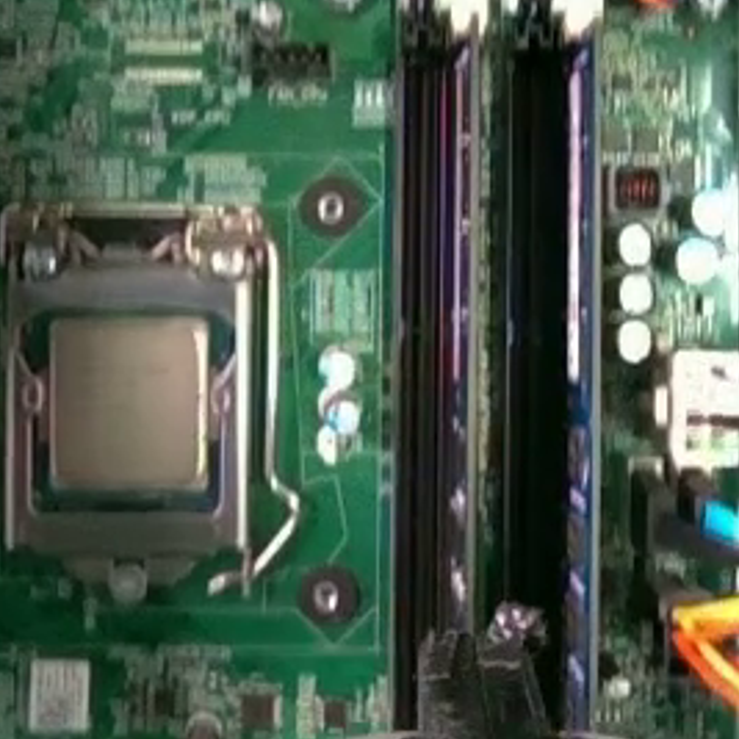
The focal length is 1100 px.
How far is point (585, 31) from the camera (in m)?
0.20
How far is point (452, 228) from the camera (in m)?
0.21
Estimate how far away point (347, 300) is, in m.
0.21
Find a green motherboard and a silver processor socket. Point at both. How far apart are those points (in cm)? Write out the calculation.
Green motherboard: at (222, 70), depth: about 21.4 cm
Silver processor socket: at (123, 405), depth: about 20.6 cm
Offset across the image: about 6.6 cm
Depth offset = 21.4 - 20.6 = 0.8 cm
Straight-line distance = sqrt(offset across the image^2 + depth offset^2) = sqrt(6.6^2 + 0.8^2) = 6.6 cm
